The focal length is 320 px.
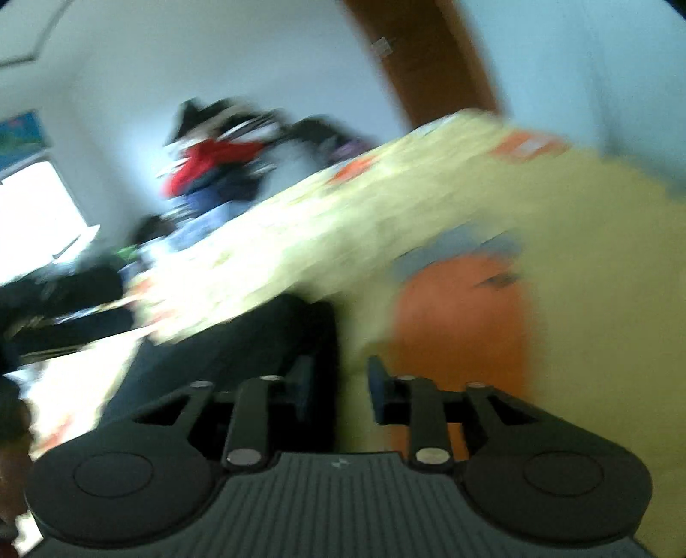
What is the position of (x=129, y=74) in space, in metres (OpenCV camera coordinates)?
(-1.843, -1.854, 1.833)

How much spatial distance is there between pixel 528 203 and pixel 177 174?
2108 mm

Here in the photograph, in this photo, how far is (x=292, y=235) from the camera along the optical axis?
43.6 cm

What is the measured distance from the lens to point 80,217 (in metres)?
2.097

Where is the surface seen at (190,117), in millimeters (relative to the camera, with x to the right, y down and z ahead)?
(-1043, -1175, 1790)

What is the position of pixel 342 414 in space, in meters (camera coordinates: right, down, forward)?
(0.000, 0.066, 0.159)

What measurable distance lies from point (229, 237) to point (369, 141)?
1.929 meters

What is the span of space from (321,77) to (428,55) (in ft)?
2.633

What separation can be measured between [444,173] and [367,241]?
137 mm

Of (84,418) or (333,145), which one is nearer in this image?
(84,418)

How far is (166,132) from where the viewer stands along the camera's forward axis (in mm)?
2192

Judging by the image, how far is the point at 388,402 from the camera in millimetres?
90

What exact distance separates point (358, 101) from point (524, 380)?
240.3 cm

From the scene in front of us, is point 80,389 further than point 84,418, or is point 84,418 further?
point 80,389

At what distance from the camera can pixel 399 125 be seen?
214.6cm

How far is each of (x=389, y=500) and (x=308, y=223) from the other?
1.369 feet

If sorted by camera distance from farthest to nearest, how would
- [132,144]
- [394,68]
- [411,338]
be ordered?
[132,144], [394,68], [411,338]

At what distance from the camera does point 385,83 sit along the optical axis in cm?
197.4

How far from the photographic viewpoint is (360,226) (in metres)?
0.346

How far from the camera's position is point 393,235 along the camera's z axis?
29.3 centimetres

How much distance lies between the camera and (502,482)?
0.045m

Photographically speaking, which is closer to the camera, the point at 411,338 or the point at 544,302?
the point at 544,302

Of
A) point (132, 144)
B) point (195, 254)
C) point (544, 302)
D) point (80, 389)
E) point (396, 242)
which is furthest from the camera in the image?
point (132, 144)
